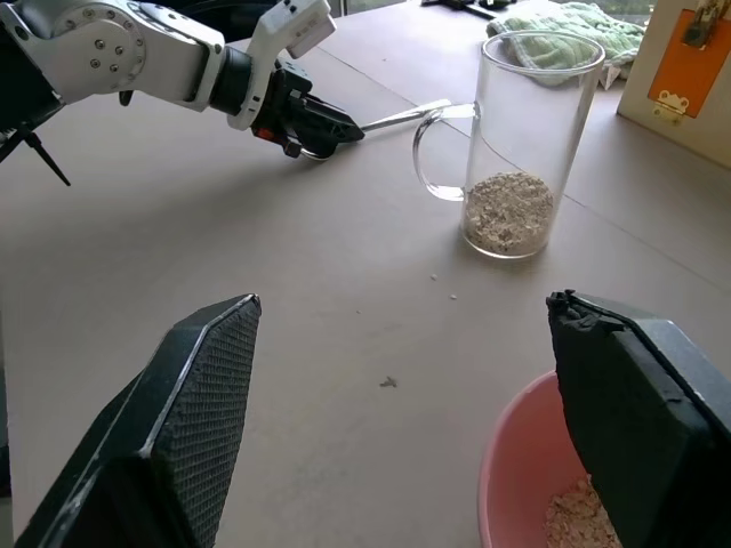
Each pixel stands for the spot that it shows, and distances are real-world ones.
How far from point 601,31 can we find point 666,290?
1.228 ft

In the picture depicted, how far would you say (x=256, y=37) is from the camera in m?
0.334

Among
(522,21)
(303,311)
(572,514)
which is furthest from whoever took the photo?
(522,21)

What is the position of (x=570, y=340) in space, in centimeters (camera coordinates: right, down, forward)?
(4.1, 1.2, 8.7)

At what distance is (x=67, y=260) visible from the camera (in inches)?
12.82

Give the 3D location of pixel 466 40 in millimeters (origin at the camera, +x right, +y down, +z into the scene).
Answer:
(141, -310, 580)

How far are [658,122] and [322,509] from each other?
1.379 ft

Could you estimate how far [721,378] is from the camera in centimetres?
6.1

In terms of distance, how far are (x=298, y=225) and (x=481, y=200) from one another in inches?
5.29

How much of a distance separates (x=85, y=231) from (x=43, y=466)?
0.624 ft

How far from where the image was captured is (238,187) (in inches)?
15.03

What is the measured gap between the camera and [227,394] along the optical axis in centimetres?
8.0

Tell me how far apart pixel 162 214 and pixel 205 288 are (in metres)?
0.101

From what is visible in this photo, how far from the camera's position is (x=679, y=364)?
0.063 metres

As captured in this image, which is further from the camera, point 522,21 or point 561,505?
point 522,21

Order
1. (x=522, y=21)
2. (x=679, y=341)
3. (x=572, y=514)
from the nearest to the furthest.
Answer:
1. (x=679, y=341)
2. (x=572, y=514)
3. (x=522, y=21)

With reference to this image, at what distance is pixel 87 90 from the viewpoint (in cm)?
28.4

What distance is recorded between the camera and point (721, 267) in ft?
0.926

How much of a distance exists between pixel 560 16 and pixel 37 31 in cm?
53.8

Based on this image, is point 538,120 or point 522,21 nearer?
point 538,120

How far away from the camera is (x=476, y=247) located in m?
0.314

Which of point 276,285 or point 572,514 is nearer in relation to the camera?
point 572,514

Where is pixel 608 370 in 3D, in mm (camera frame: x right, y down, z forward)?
(41, 15, 73)
